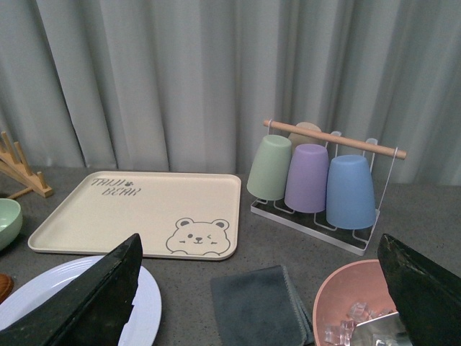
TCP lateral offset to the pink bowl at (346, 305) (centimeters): right by 13.9
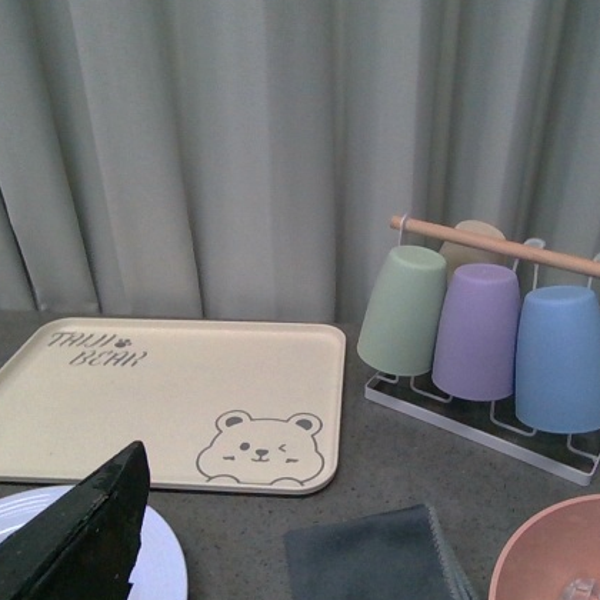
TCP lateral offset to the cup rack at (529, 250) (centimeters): right by 17.2
